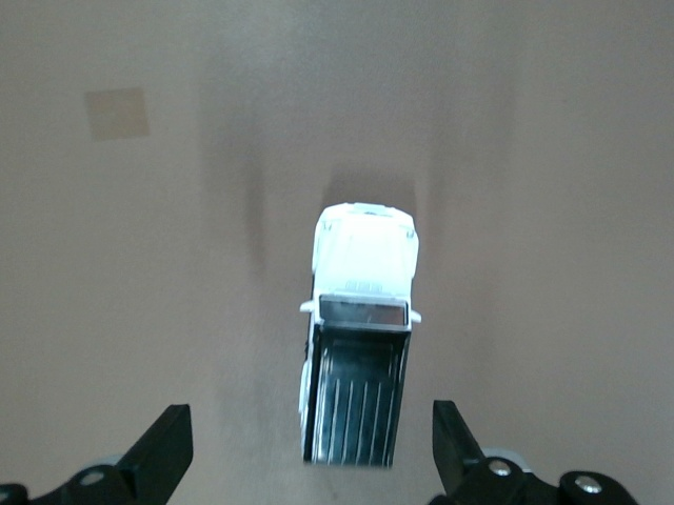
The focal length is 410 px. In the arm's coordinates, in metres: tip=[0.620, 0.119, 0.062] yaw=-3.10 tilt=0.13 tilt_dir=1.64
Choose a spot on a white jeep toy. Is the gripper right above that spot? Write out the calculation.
White jeep toy: at (357, 347)
Going straight down, the gripper lands at: (316, 389)
Offset right in the image ≈ 0.019 m
Offset up in the image ≈ 0.019 m
Image right, in the arm's axes = (cos(yaw), sin(yaw)) = (cos(-3.10), sin(-3.10)) = (-0.999, -0.042)
Image up, in the arm's axes = (-sin(yaw), cos(yaw)) = (0.042, -0.999)
Move = offset right * image right + offset up * image up = 0.019 * (-0.999, -0.042) + 0.019 * (0.042, -0.999) = (-0.018, -0.020) m
New position = tip + move = (0.620, 0.119) + (-0.018, -0.020) = (0.602, 0.099) m
Length of the move = sqrt((-0.018)^2 + (-0.020)^2) = 0.027 m
Lined up (within 0.02 m)? 0.027 >= 0.02, so no
